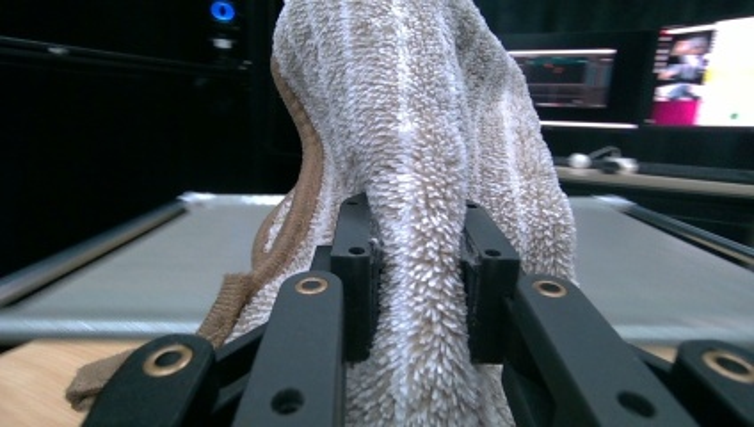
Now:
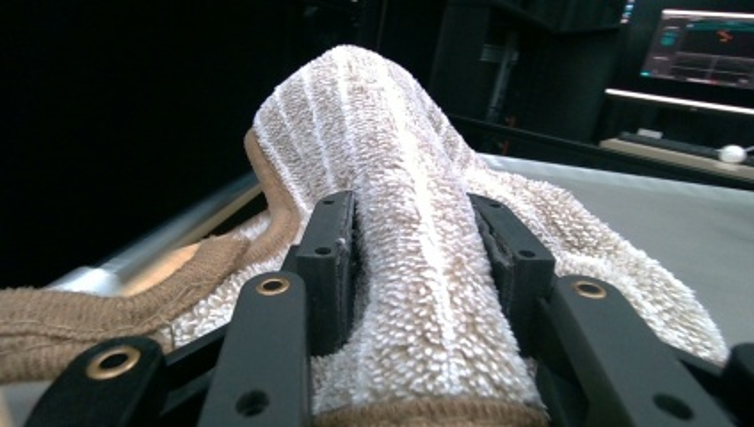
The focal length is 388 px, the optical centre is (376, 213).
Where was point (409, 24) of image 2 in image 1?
hidden
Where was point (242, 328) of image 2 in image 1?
on the gripper
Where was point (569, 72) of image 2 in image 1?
hidden
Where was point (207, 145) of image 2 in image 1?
[107, 222]
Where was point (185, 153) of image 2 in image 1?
[84, 235]
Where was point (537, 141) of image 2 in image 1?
hidden
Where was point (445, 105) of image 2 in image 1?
hidden
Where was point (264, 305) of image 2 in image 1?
on the gripper
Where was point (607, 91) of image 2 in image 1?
hidden
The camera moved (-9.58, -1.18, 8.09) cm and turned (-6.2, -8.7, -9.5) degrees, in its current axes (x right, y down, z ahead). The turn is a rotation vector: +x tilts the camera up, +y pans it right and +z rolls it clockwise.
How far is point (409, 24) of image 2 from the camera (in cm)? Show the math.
Match in image 1: hidden, so can't triangulate
Depth by eye ≈ 140.8 cm
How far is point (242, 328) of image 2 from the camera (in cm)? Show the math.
Match in image 1: it moves with the camera, so can't triangulate
Depth by eye ≈ 6.0 cm
